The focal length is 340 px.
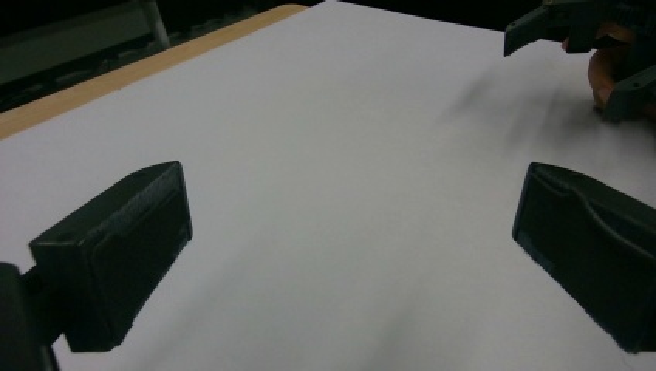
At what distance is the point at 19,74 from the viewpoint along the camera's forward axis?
1.342 m

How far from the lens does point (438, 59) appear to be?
1.368 feet

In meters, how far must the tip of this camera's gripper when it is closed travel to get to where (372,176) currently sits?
0.156

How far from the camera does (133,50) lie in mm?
2045

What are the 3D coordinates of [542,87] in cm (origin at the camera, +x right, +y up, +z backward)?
(23.4, 10.8, -36.5)

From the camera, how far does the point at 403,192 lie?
0.253 meters

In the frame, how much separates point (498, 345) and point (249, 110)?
0.934ft

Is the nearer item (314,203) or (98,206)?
(98,206)

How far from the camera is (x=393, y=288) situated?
0.640 feet

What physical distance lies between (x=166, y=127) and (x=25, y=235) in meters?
0.137

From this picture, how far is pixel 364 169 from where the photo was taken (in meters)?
0.273

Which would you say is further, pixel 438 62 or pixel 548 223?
pixel 438 62

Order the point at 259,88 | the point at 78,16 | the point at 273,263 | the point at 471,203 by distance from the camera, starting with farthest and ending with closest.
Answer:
1. the point at 78,16
2. the point at 259,88
3. the point at 471,203
4. the point at 273,263

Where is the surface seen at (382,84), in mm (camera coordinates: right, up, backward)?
(61, 114, -375)

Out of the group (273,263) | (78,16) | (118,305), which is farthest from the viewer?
(78,16)

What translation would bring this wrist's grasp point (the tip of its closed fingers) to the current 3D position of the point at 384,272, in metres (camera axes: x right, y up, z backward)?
(0.024, -0.051, -0.092)

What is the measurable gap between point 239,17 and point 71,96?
2.501 m

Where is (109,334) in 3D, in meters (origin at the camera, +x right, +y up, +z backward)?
(-0.039, -0.027, -0.060)

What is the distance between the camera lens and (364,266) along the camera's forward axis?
206mm

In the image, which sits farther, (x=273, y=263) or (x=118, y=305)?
(x=273, y=263)

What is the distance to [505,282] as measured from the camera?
19.7cm

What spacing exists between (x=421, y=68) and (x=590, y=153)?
7.76 inches

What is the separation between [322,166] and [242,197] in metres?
0.069

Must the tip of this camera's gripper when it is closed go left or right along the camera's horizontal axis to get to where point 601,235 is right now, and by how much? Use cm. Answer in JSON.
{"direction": "right", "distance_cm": 4.2}

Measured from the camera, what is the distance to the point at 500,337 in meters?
0.173

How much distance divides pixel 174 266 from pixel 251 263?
48mm

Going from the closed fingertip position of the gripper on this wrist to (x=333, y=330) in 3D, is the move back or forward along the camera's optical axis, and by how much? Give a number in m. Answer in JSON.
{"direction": "forward", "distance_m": 0.067}
